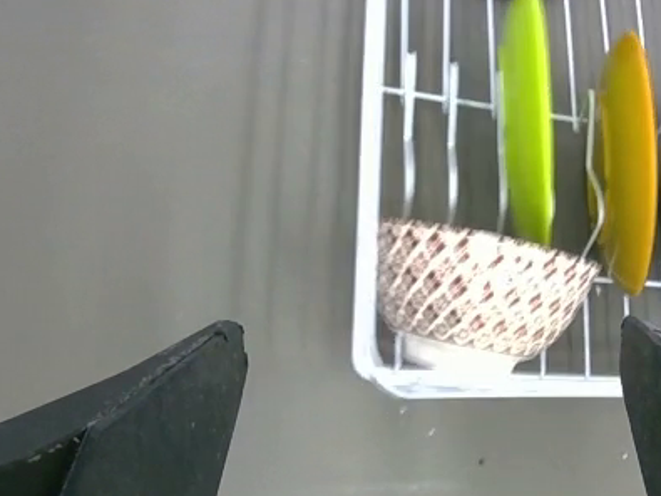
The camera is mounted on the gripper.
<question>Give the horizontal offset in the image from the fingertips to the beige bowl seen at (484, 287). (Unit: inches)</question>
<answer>0.9 inches right to line up with the beige bowl seen at (484, 287).</answer>
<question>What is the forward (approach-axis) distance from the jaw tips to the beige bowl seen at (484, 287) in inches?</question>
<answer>3.4 inches ahead.</answer>
